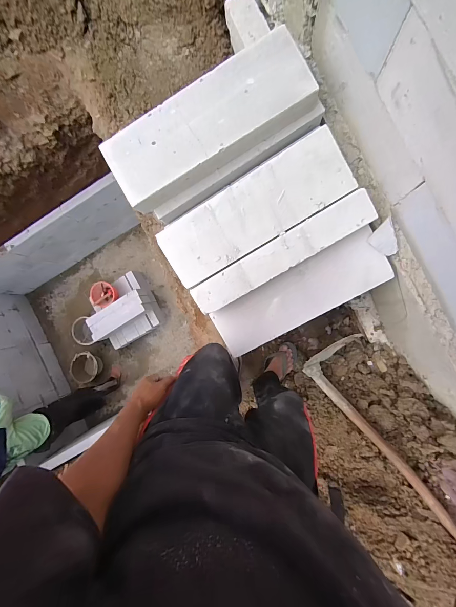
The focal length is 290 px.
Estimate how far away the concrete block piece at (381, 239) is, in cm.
89.1
